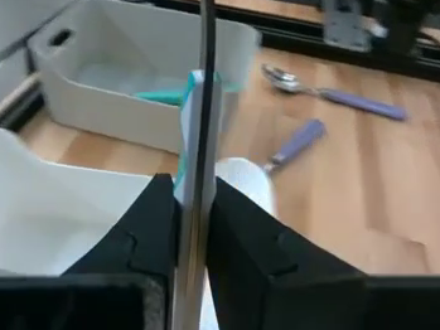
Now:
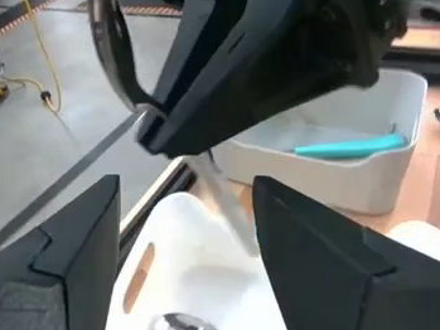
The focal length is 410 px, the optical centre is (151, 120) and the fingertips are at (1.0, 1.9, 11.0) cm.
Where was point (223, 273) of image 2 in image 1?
[49, 222]
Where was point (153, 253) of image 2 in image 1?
out of view
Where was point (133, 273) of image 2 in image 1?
out of view
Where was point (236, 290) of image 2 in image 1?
[60, 239]
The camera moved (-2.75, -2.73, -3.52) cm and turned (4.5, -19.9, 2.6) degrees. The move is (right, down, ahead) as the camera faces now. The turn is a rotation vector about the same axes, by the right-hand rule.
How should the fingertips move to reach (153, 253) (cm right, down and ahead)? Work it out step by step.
Match in image 1: out of view, so can't triangulate
Depth by eye: about 31.2 cm
Right of the camera = (x - centre x) * depth / focal length = (153 - 151) * 31.2 / 410 = 0.2 cm
Down from the camera = (y - centre y) * depth / focal length = (253 - 120) * 31.2 / 410 = 10.1 cm
Offset = (right, down, depth) - fingertips = (0.2, 10.1, 31.2) - (1.0, 1.9, 11.0) = (-0.8, 8.2, 20.2) cm
Would closing now pinch that exact spot? no
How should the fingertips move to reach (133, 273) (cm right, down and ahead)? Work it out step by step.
Match in image 1: out of view, so can't triangulate
Depth by eye: about 27.8 cm
Right of the camera = (x - centre x) * depth / focal length = (133 - 151) * 27.8 / 410 = -1.2 cm
Down from the camera = (y - centre y) * depth / focal length = (273 - 120) * 27.8 / 410 = 10.4 cm
Offset = (right, down, depth) - fingertips = (-1.2, 10.4, 27.8) - (1.0, 1.9, 11.0) = (-2.2, 8.5, 16.8) cm
Would closing now pinch that exact spot? no
